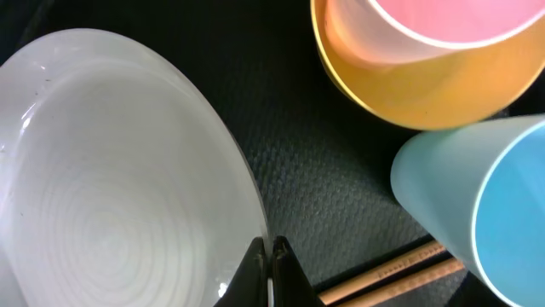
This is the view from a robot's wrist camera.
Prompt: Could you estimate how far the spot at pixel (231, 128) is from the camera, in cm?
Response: 17.8 cm

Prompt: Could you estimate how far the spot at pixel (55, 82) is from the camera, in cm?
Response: 13.9 cm

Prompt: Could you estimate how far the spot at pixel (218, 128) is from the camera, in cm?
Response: 17.3 cm

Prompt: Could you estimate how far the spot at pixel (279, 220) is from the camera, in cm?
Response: 18.3 cm

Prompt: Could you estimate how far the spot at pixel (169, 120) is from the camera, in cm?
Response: 12.7 cm

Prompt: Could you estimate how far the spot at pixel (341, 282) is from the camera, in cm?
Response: 18.9 cm

